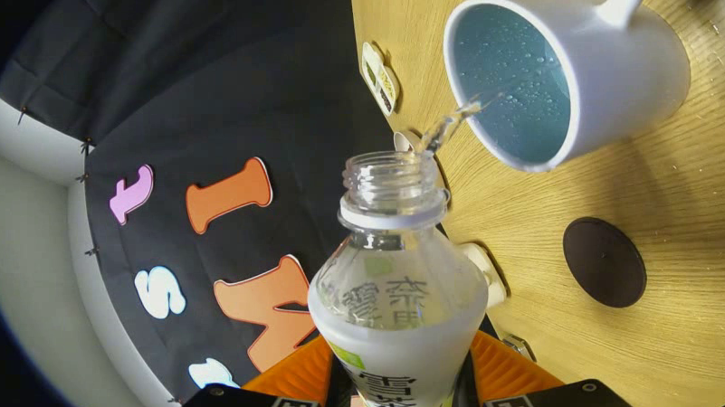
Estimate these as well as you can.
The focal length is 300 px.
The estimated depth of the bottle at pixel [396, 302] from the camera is 8.1 cm.
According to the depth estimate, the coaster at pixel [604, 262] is 18.6 cm from the camera.
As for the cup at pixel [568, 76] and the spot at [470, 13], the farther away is the spot at [470, 13].
